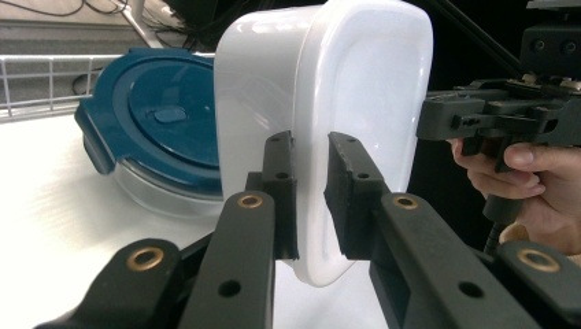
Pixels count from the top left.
> How much is the distance from the surface at (x=263, y=246) to the blue lid at (x=158, y=129)? Don't use digits.
Sixteen centimetres.
> From the camera, how far is the surface at (x=240, y=203)? Don't use digits.
Eight centimetres.
> Work out how far the blue lid at (x=158, y=129) is from the camera's viewpoint. Don't use digits.
Nineteen centimetres.
> Estimate the distance from the camera to the surface at (x=315, y=204). Don't use digits.
Twelve centimetres.
> The surface at (x=207, y=65) or the surface at (x=428, y=128): which one is farther away from the camera?
The surface at (x=207, y=65).
> quick q: the surface at (x=263, y=246) under 3 centimetres from the cam? (Y/N)
N.
> Does the surface at (x=536, y=80) lie beyond 9.4 centimetres of the camera? (Y/N)
Y.
